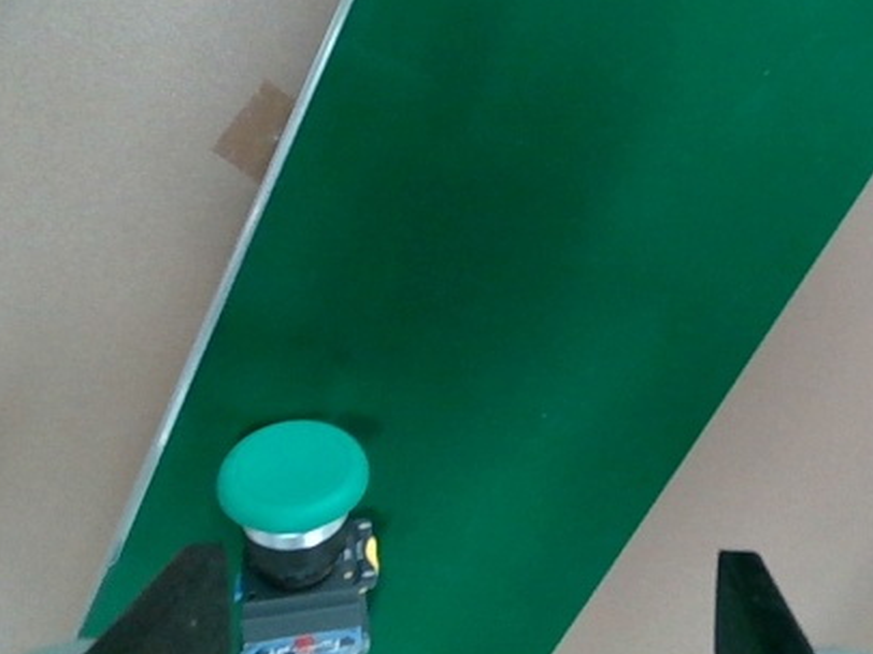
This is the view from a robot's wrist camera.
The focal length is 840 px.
If a spotlight crossed the photo starting at the right edge, would it light the green-capped button located at (x=293, y=478) after or before lighting the centre?
After.
Reading the camera's view from left to right, is the gripper reached after the green-capped button located at (x=293, y=478)?
Yes.
